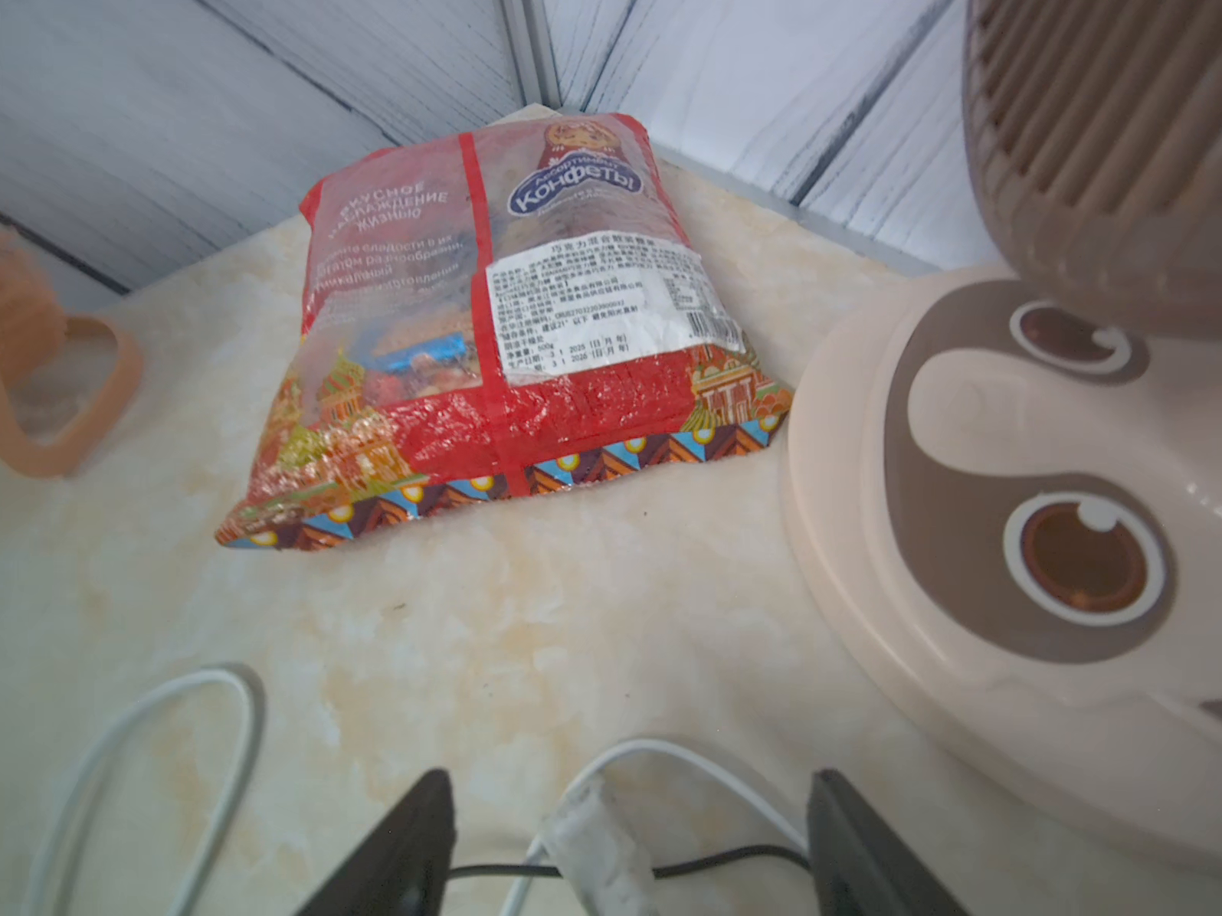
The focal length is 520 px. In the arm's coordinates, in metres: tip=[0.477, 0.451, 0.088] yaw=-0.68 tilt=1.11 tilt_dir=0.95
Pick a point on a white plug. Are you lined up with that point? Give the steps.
White plug: pixel (601, 848)
Where the gripper would land if lowered vertically: (662, 814)
Offset right in the picture ≈ -0.017 m
Offset up in the picture ≈ -0.007 m
Picture right, in the arm's axes = (cos(yaw), sin(yaw)) = (cos(-0.68), sin(-0.68)) = (0.778, -0.629)
Picture up, in the arm's axes = (-sin(yaw), cos(yaw)) = (0.629, 0.778)
Move = offset right × picture right + offset up × picture up = -0.017 × (0.778, -0.629) + (-0.007) × (0.629, 0.778) = (-0.018, 0.005) m
Target = tip + move = (0.477, 0.451) + (-0.018, 0.005) = (0.459, 0.456) m
Length of the move = √((-0.018)² + 0.005²) = 0.019 m
Lined up (within 0.02 m)? 0.019 < 0.02, so yes
